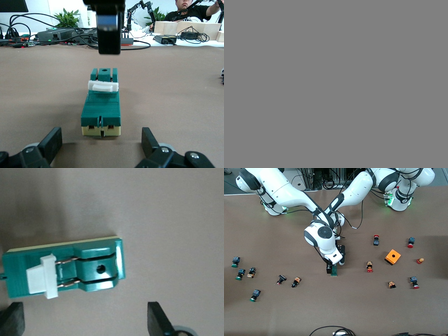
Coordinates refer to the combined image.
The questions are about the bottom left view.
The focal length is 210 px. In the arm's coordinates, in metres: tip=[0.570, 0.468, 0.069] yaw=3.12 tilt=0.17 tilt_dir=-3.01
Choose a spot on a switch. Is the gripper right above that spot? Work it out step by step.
Switch: pixel (64, 268)
Spot straight below the gripper: (80, 291)
Gap right in the picture: about -0.014 m
Gap up in the picture: about 0.022 m
Picture right, in the arm's axes = (cos(yaw), sin(yaw)) = (cos(3.12), sin(3.12)) = (-1.000, 0.022)
Picture up, in the arm's axes = (-sin(yaw), cos(yaw)) = (-0.022, -1.000)
Move = gap right * picture right + gap up * picture up = -0.014 * (-1.000, 0.022) + 0.022 * (-0.022, -1.000) = (0.014, -0.022) m
Goal = tip + move = (0.570, 0.468) + (0.014, -0.022) = (0.584, 0.446) m
Length of the move = sqrt(0.014^2 + (-0.022)^2) = 0.026 m
Lined up (within 0.02 m)? 0.026 >= 0.02, so no
